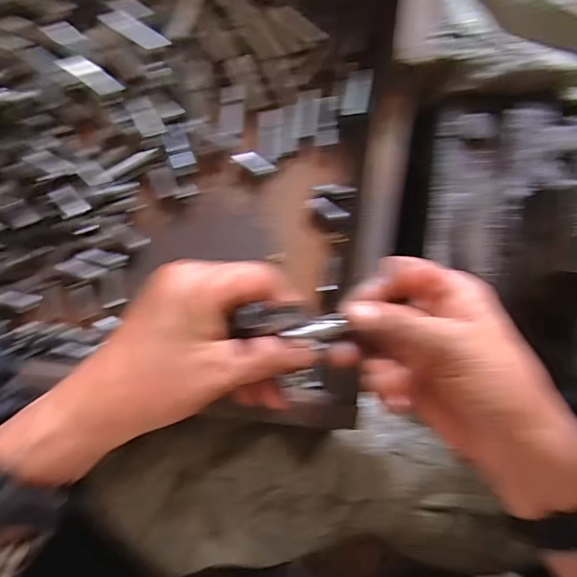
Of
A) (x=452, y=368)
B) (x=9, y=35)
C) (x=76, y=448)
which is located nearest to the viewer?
(x=76, y=448)

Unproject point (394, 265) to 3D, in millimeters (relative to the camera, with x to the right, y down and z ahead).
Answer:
(62, -13, 266)

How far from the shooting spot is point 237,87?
0.330 meters

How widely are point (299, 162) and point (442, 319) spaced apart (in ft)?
0.573

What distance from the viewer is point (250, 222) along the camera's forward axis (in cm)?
34.1

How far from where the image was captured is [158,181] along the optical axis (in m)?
0.322

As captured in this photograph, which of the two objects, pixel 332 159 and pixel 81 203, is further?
pixel 332 159

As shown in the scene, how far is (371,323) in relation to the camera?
0.238 metres

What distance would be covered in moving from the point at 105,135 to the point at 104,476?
0.234 metres

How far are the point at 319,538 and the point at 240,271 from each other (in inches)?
9.22

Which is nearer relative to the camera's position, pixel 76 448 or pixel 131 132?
pixel 76 448

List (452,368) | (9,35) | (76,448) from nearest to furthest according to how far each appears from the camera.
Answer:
(76,448), (452,368), (9,35)

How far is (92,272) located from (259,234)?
12.0 cm

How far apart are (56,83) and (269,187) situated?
6.10 inches

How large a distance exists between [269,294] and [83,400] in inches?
3.88

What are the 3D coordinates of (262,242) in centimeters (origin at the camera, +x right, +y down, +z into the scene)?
(-1.9, -3.5, 34.1)

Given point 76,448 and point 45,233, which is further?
point 45,233

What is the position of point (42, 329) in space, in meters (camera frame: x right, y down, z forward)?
(-0.164, 0.027, 0.305)

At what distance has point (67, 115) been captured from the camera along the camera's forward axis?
308 millimetres

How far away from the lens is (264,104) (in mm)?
331

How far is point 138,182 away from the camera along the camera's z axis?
0.321 m

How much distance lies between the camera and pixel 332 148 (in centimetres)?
34.8

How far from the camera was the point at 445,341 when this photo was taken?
22.5cm
